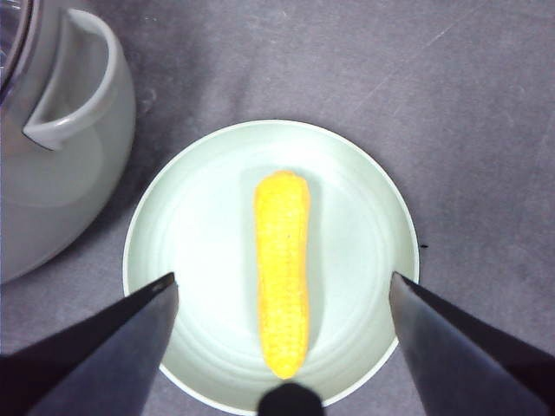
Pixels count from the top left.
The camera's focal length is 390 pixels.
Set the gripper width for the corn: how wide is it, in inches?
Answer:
1.2 in
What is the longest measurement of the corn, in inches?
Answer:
5.3 in
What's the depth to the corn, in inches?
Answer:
10.4 in
